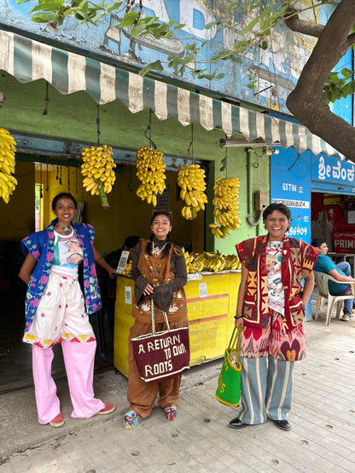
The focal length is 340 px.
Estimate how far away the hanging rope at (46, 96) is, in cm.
355.7
